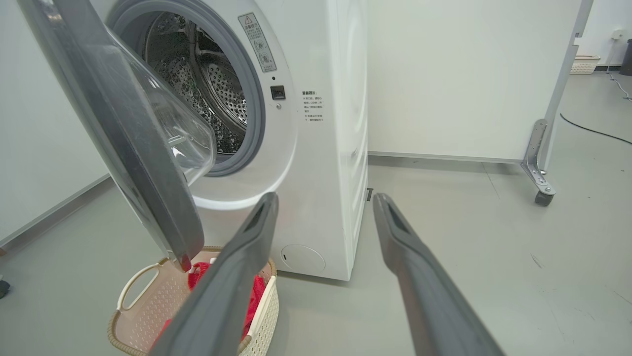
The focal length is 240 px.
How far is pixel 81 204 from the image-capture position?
1.056 m

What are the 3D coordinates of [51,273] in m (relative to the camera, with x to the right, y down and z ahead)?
(-0.829, 0.304, 0.726)

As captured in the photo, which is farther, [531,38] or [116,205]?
[116,205]

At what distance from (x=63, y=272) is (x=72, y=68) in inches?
36.44

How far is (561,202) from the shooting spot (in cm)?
73.1

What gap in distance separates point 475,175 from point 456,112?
0.862 feet

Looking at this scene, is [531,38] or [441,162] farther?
[441,162]

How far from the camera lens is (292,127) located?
1.274 ft

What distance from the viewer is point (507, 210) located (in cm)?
73.3

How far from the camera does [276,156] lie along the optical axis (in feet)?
1.417

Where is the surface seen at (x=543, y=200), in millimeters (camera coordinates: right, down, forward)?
(702, 74, 722)

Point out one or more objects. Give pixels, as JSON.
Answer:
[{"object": "drum", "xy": [225, 94]}]

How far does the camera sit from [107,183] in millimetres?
1195

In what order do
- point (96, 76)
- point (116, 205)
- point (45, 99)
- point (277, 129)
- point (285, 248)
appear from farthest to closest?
point (116, 205), point (45, 99), point (285, 248), point (277, 129), point (96, 76)

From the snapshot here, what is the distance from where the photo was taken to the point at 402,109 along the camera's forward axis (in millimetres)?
862

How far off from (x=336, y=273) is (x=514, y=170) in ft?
2.717

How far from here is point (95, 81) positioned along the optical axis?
0.160 m

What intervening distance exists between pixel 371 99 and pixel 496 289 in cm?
66.0
